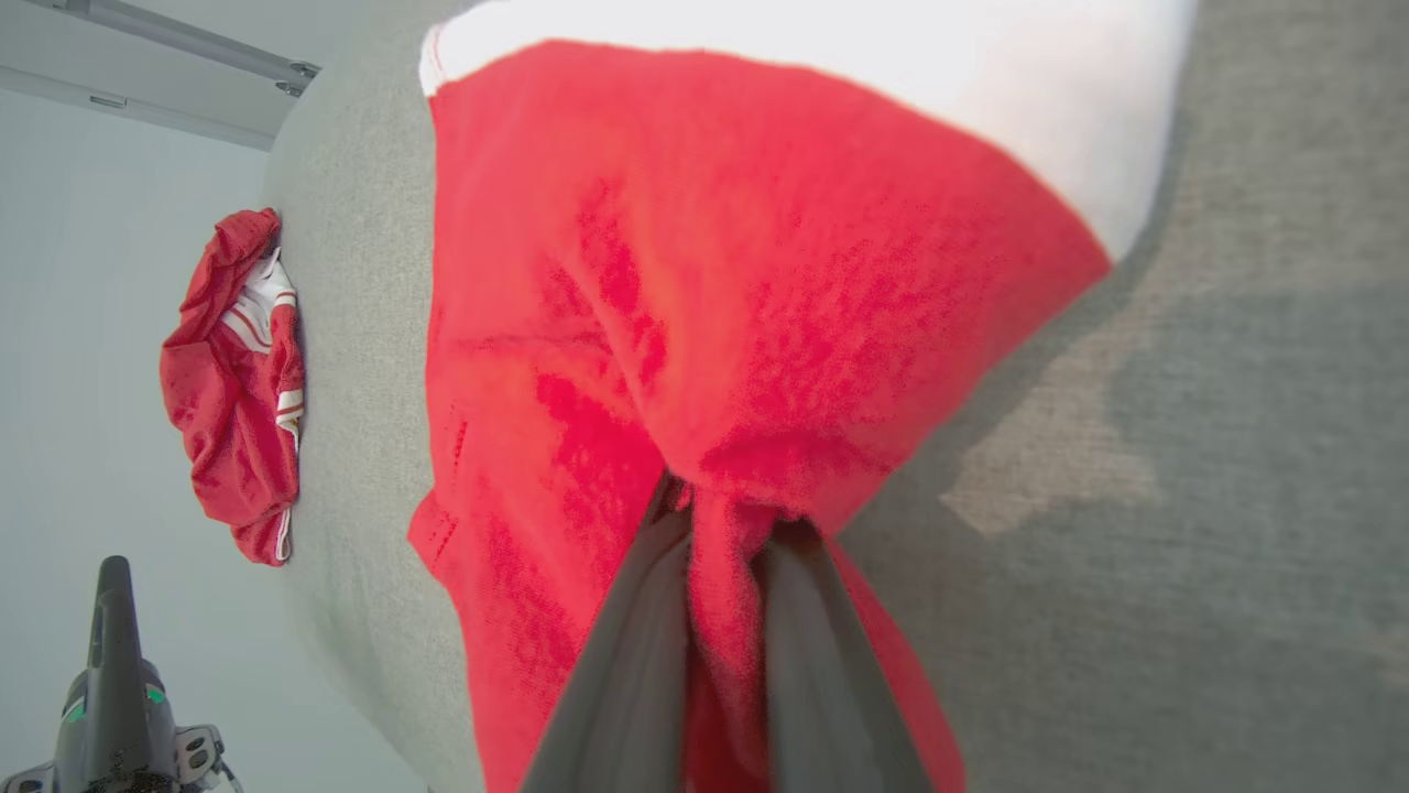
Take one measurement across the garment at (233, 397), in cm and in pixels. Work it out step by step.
True size ~ 26.2 cm
Edge pixels: (216, 226), (251, 560)
Size in the image = sqrt((251 - 216)**2 + (560 - 226)**2) = 336 px
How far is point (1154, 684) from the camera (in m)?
0.089
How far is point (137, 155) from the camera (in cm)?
69.5
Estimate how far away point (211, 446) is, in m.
0.371
